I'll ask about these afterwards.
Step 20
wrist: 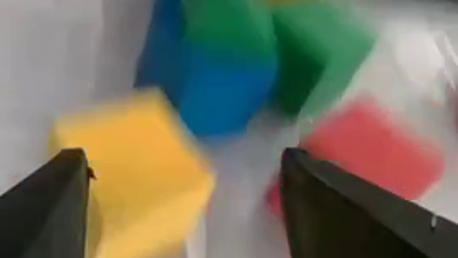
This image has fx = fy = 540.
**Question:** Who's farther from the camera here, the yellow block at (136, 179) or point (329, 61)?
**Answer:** point (329, 61)

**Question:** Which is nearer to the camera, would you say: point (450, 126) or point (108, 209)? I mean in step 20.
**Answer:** point (108, 209)

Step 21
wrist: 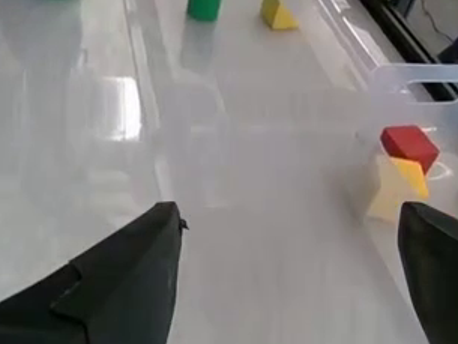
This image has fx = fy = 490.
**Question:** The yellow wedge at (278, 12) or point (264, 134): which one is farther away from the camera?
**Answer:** the yellow wedge at (278, 12)

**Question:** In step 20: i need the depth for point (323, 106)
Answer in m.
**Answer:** ~0.201m

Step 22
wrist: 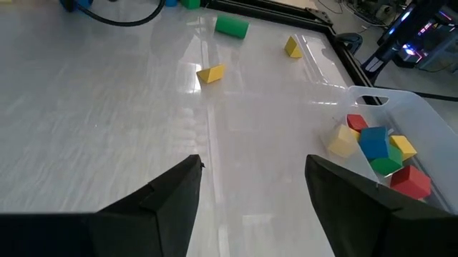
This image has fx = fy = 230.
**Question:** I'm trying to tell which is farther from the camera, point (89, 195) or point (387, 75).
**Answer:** point (387, 75)

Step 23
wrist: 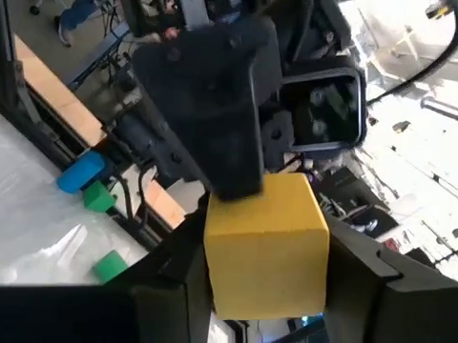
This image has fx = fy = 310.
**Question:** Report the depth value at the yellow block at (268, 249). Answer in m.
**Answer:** ~0.081m

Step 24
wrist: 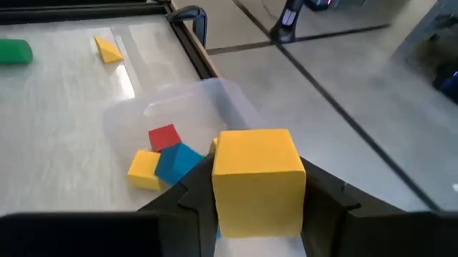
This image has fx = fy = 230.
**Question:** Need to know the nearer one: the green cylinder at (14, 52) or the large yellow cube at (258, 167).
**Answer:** the large yellow cube

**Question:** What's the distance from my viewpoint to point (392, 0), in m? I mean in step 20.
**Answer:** ~0.273m

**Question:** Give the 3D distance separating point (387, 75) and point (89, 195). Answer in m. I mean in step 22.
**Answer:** ~2.855m

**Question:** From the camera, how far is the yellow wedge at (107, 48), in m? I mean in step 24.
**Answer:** ~0.358m

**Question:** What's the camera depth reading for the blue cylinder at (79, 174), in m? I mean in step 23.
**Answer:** ~0.407m

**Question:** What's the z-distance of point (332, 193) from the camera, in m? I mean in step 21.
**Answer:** ~0.338m

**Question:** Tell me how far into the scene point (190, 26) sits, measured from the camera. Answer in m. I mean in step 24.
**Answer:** ~0.458m

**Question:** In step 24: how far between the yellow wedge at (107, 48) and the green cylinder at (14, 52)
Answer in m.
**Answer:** ~0.118m

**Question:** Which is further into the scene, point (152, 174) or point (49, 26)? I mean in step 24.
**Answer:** point (49, 26)

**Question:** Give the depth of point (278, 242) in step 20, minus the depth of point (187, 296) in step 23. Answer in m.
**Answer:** 0.095m

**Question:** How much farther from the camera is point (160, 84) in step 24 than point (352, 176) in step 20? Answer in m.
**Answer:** 0.263m

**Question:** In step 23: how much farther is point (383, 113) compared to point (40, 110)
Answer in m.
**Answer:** ~3.935m

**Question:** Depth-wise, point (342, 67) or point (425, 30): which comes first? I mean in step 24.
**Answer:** point (342, 67)

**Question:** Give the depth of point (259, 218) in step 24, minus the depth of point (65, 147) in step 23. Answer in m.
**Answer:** -0.351m

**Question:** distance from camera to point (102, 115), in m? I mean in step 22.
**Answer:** ~0.280m

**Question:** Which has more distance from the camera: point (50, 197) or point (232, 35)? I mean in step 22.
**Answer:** point (232, 35)

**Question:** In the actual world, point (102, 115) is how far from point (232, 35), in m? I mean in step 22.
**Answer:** ~0.294m

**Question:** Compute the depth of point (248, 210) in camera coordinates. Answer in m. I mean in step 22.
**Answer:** ~0.257m

